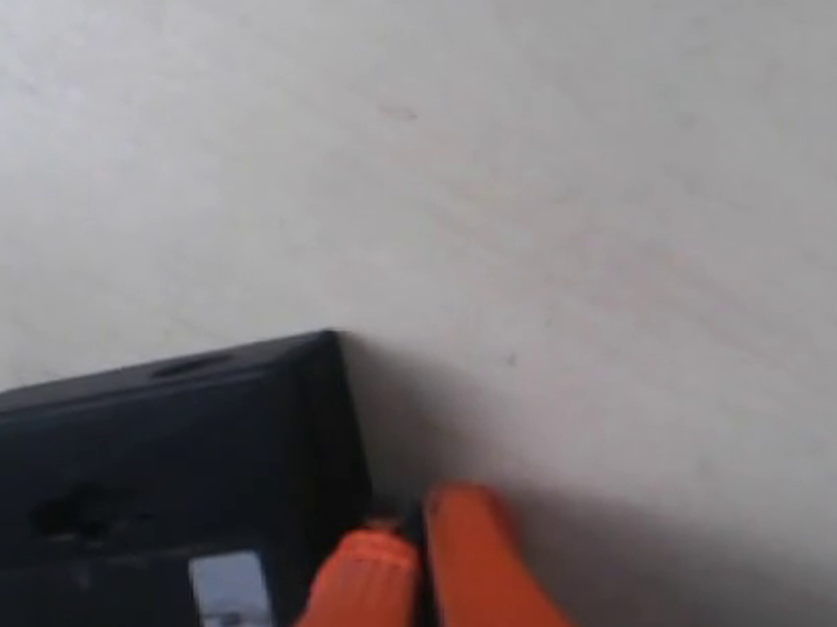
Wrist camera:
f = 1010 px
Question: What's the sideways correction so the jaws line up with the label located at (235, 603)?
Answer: Something like 2.0 cm to the left.

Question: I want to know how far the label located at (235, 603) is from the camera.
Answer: Close to 10.3 cm.

